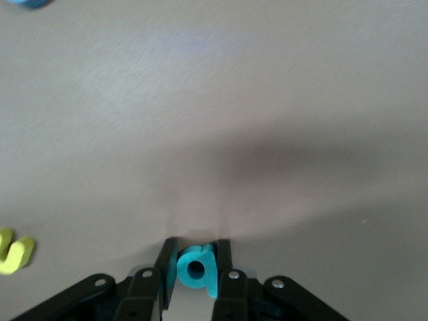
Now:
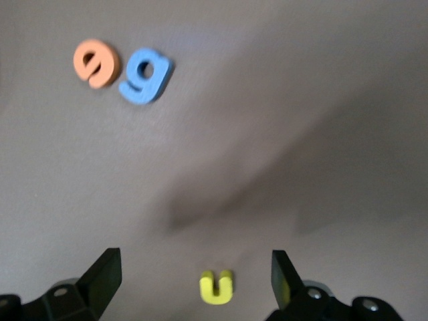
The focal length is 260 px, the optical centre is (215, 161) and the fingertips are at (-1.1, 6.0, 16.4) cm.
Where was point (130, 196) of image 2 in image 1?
out of view
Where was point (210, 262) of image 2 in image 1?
[16, 221]
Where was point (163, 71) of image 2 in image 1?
out of view
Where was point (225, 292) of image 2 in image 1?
[11, 260]
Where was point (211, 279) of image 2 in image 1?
[6, 240]
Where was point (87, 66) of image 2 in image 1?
out of view
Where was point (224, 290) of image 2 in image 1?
[12, 258]
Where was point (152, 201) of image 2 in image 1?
out of view
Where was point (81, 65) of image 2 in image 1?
out of view
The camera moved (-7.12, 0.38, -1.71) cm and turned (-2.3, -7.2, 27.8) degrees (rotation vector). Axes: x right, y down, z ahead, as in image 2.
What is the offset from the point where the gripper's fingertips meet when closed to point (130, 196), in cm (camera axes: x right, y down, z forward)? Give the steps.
In image 1: out of view, so can't triangulate
Estimated depth ≈ 18.6 cm
Right of the camera = (x − centre x) × depth / focal length = (130 − 215) × 18.6 / 260 = -6.1 cm
Down from the camera = (y − centre y) × depth / focal length = (196 − 161) × 18.6 / 260 = 2.5 cm
From the fingertips = (right, down, depth) − fingertips = (-6.1, 2.5, 18.6) − (-1.1, 6.0, 16.4) = (-5.0, -3.5, 2.2) cm
Between the fingers? no
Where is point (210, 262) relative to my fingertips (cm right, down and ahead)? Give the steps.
In image 1: (16, 221)
Lens distortion: small
Without the rotation = (16, 221) rotated by (2.3, 7.2, -27.8) degrees = (107, 277)
Shift in x = 107 − 210 = -103 px
Pixels from centre = 107 − 215 = -108 px
Depth = (focal length × move right − pixels from centre × move ahead) / shift = (260 × (-7.12) − (-108) × (-1.71)) / (-103) = (-1851.2 − 184.68) / (-103) = -2035.88 / (-103) = 19.8 cm
Right of the camera = (x − centre x) × depth / focal length = (210 − 215) × 19.8 / 260 = -0.4 cm
Down from the camera = (y − centre y) × depth / focal length = (262 − 161) × 19.8 / 260 = 7.7 cm
From the fingertips = (right, down, depth) − fingertips = (-0.4, 7.7, 19.8) − (-1.1, 6.0, 16.4) = (0.7, 1.7, 3.4) cm
Between the fingers? no
